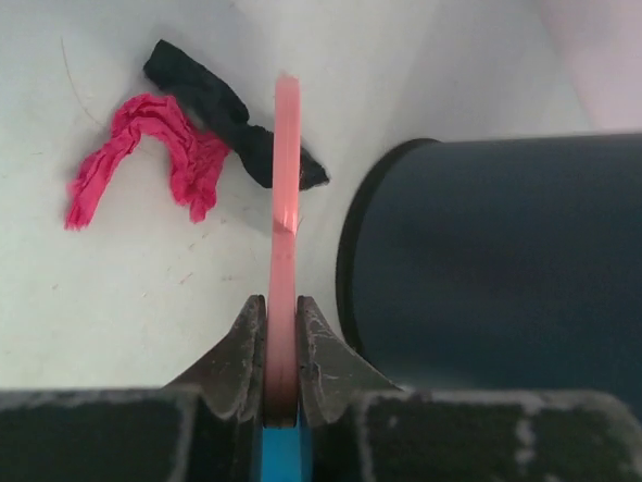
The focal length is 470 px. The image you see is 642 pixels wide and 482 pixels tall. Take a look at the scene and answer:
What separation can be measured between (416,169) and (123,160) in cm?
22.1

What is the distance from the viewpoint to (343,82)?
0.357 meters

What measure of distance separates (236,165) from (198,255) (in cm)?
6.2

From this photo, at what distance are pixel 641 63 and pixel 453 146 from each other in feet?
1.173

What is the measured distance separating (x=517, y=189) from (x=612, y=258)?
0.239 ft

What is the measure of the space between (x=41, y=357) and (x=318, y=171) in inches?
8.08

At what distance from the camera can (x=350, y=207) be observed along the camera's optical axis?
1.231 ft

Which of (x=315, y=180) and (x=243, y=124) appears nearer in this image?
(x=243, y=124)

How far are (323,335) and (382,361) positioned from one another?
0.904 ft

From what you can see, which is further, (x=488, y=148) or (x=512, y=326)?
(x=488, y=148)

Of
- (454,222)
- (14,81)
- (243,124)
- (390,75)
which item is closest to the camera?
(14,81)

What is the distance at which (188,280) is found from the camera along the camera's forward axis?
0.282 meters

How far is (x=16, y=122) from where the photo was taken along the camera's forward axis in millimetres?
211

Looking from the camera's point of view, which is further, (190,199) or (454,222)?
(454,222)

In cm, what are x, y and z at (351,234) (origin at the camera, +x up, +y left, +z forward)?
(0.5, -2.3, 36.9)

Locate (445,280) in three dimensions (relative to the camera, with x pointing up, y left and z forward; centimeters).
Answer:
(-2.6, -8.1, 31.2)

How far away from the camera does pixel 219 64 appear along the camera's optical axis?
0.926 feet

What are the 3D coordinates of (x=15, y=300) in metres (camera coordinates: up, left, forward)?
(-0.029, 0.150, 0.218)

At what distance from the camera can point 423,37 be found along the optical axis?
0.419 metres

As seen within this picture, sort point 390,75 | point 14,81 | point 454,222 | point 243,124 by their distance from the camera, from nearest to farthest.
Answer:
point 14,81
point 243,124
point 454,222
point 390,75

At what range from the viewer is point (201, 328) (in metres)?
0.292

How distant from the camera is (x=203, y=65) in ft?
0.902

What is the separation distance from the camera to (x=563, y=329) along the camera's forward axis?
260mm
